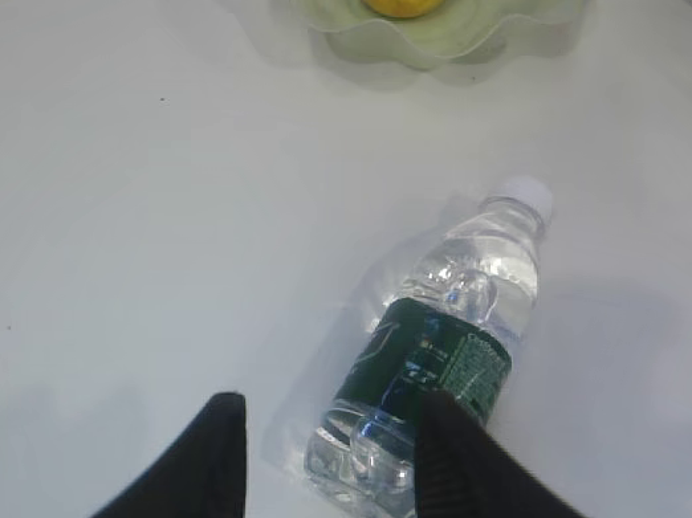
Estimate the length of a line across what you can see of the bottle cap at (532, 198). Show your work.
Physical span ≈ 2.7 cm
Endpoints: (501, 184), (553, 207)
Span in pixels = √((553 - 501)² + (207 - 184)²) = 57 px
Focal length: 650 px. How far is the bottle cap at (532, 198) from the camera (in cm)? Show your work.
Depth = focal length · physical span / span in pixels = 650 · 2.7 / 57 = 30.8 cm
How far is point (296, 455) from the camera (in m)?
0.30
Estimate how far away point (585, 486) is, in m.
0.29
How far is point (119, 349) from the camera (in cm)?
32.2
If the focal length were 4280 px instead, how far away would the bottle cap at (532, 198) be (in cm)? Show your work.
Depth = focal length · physical span / span in pixels = 4280 · 2.7 / 57 = 202.7 cm
